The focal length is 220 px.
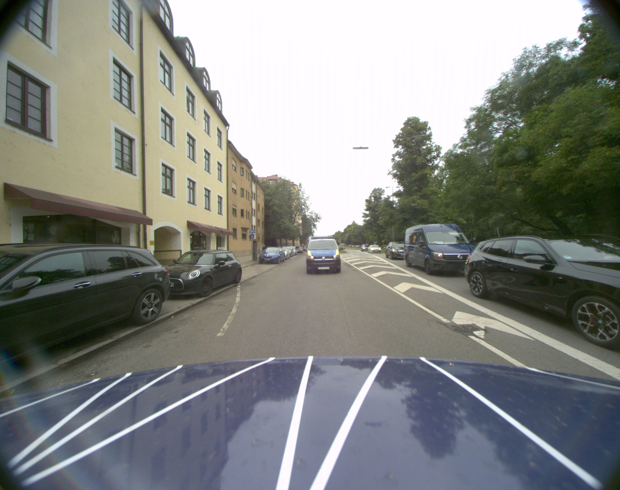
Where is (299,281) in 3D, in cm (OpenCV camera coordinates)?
(-53, 156, 991)

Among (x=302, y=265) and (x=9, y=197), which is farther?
(x=302, y=265)

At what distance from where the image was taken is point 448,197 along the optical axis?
1924cm

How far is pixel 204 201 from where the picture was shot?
1971cm

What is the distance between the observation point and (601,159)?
23.6 feet

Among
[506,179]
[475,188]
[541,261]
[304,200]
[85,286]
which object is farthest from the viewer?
[304,200]

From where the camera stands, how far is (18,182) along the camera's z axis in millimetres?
6620

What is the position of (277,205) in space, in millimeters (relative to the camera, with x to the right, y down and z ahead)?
(-6709, -8302, 42770)

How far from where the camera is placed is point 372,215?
53.7 m

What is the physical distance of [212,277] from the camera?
23.7 ft

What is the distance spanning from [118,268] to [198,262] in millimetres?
4602

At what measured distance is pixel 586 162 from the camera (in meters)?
7.54

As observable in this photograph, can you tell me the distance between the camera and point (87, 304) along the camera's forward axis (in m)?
3.35

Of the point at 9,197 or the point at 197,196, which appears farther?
the point at 197,196

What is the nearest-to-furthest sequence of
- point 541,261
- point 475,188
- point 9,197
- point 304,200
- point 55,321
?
point 55,321 < point 541,261 < point 9,197 < point 475,188 < point 304,200

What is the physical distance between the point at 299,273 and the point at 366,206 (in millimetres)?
47691

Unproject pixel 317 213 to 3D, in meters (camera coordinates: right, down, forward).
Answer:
(1.47, -8.38, 53.65)

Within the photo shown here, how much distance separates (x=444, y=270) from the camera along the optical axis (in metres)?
9.43

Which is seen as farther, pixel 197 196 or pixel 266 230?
pixel 266 230

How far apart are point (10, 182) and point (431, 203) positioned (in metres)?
37.1

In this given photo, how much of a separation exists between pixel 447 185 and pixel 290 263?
51.7 feet

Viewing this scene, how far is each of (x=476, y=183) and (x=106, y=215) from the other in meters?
24.3

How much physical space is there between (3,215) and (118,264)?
19.1 ft
